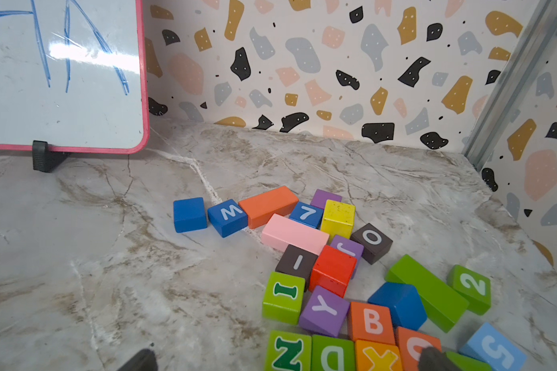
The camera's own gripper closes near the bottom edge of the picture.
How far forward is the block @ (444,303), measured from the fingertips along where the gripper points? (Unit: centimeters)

9.9

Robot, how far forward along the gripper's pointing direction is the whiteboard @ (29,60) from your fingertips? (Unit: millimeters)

265

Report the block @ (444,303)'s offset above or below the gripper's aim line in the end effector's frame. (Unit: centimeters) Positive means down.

+7.0

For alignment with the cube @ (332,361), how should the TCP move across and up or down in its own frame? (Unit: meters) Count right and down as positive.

+0.027, +0.072

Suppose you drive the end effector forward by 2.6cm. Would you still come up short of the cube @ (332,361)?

yes

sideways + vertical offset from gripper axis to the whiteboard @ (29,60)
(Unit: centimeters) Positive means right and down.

-28.6, -9.3

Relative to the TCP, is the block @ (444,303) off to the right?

yes

